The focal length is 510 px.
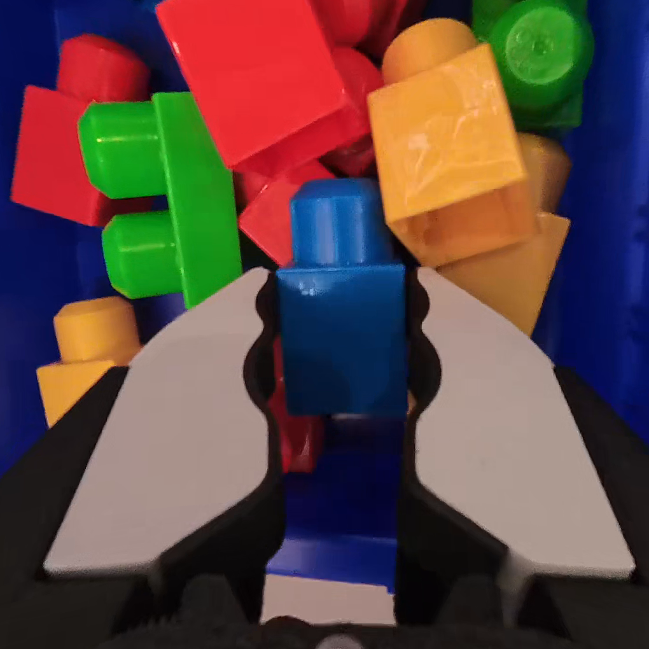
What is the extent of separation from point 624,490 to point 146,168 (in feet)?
0.455

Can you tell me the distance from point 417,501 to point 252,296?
0.195ft

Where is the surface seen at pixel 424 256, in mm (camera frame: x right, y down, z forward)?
(27, -18, 133)

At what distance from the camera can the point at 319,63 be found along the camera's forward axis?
10.6 centimetres

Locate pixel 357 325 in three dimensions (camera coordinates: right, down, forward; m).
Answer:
(0.008, 0.000, 0.124)

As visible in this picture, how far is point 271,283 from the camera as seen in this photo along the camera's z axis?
0.397ft

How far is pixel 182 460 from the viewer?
0.076m

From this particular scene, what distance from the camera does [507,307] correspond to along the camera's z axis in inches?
5.62

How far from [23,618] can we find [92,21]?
7.95 inches

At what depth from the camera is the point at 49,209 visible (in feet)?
0.563

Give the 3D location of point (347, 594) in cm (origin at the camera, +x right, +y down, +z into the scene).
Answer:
(1.0, 10.9, 21.1)

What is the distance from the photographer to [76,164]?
6.56 inches

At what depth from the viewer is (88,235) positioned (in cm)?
20.6

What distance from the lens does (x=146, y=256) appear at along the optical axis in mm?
156

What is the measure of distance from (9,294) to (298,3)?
14.0cm

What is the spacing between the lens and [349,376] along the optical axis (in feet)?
0.415
